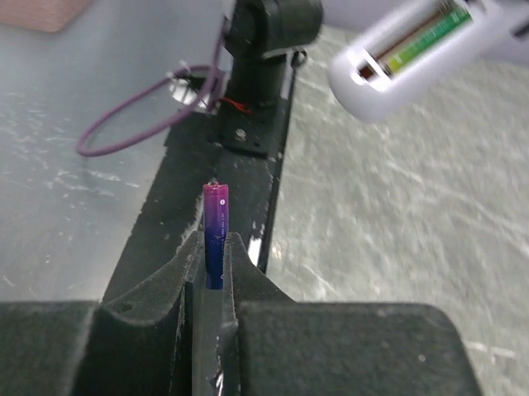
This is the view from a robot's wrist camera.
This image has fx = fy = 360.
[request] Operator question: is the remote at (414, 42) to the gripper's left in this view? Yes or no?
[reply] No.
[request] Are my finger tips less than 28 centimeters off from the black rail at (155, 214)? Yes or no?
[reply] Yes.
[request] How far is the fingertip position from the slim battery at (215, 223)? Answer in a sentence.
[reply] Measured from the fingertips, the slim battery at (215, 223) is 1.2 centimeters away.
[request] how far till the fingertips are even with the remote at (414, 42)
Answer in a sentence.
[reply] Depth-wise, along the approach, the remote at (414, 42) lies in front of the fingers by 9.6 centimeters.
